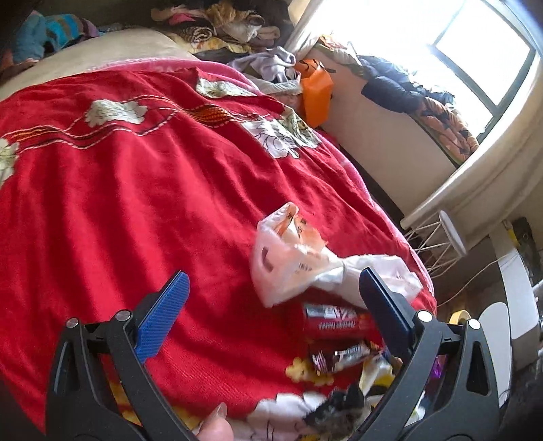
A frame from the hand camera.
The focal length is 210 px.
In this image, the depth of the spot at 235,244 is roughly 6.8 in.
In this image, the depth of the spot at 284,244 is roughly 5.3 in.
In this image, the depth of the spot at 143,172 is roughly 6.5 in.
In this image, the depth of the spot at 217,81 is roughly 14.4 in.
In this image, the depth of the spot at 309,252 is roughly 5.7 in.
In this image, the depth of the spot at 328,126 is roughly 58.6 in.
